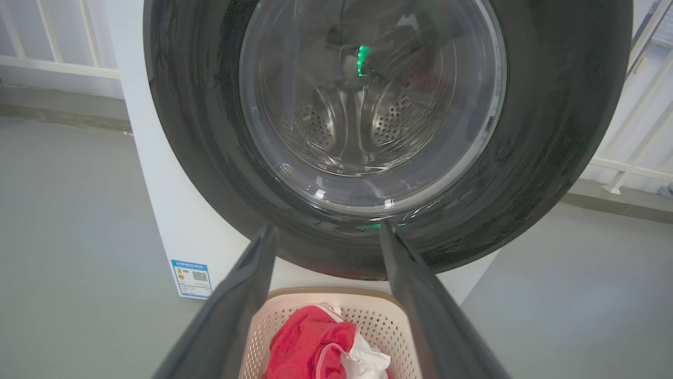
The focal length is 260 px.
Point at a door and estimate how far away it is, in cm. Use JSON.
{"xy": [551, 131], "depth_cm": 26.9}
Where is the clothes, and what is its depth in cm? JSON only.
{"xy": [305, 342], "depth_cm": 34.6}
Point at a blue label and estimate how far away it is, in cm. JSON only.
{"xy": [191, 278], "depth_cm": 46.0}
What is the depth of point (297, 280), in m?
0.465
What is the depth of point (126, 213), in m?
0.632
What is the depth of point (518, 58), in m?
0.256
